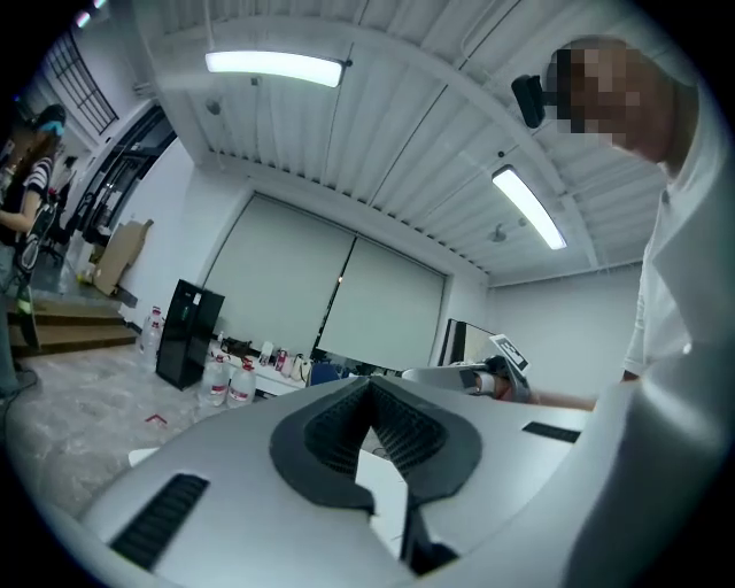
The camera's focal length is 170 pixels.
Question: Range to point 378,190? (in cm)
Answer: 211.8

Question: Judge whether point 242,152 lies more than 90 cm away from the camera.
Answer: yes

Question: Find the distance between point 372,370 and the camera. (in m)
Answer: 2.600

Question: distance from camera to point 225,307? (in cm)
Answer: 201.2

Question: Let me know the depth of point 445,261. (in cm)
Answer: 287.0

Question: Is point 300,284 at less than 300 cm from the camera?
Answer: yes

